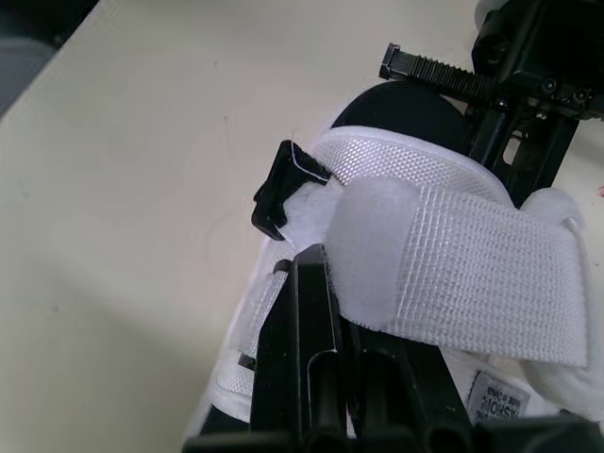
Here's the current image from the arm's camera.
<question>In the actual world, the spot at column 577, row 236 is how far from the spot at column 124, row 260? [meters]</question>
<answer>around 0.156 m</answer>
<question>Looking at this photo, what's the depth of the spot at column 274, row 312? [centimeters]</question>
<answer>around 7.0 cm</answer>
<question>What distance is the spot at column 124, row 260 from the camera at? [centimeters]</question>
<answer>around 15.6 cm</answer>
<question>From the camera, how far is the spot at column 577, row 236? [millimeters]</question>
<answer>around 77 mm</answer>
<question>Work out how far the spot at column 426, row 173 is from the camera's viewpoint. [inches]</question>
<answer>around 3.8 in</answer>
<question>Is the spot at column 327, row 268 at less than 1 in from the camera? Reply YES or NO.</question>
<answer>NO</answer>
